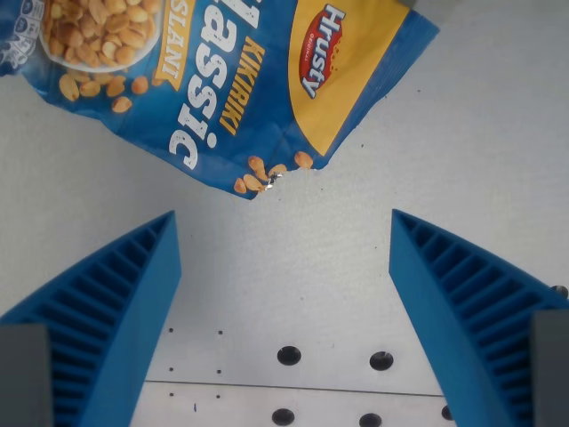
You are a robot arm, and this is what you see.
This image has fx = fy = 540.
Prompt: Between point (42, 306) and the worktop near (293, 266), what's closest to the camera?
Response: point (42, 306)

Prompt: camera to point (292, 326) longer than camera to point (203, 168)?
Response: Yes.

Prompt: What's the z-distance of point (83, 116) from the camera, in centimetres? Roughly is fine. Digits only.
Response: 32

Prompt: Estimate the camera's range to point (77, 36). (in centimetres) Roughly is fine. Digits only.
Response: 30

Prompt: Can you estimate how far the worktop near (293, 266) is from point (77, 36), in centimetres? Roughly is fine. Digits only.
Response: 19

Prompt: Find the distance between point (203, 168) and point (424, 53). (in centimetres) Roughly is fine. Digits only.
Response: 14

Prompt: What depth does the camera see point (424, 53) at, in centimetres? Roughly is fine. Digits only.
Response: 31

